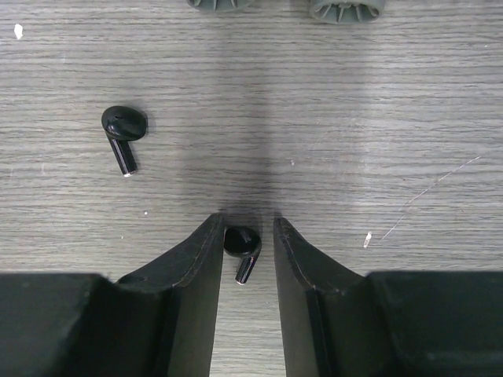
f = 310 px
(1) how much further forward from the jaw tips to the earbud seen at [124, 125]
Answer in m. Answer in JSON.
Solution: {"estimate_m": 0.022}
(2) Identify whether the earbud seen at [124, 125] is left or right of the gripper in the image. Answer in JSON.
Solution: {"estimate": "left"}
